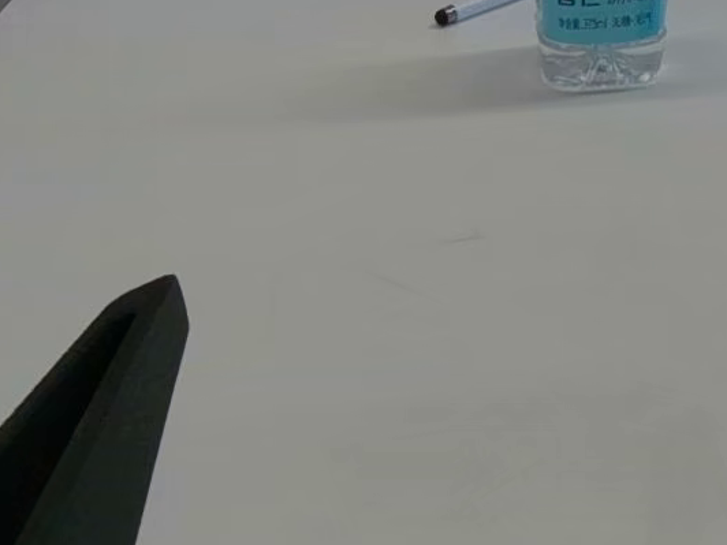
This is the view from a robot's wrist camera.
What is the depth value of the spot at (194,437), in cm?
around 26.3 centimeters
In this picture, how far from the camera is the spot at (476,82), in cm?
around 42.4 centimeters
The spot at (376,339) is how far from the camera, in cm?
around 28.6 centimeters
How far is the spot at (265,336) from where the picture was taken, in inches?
around 11.6 inches
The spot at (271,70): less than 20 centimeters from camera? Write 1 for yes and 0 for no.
0
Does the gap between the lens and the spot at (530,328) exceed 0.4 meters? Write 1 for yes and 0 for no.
0
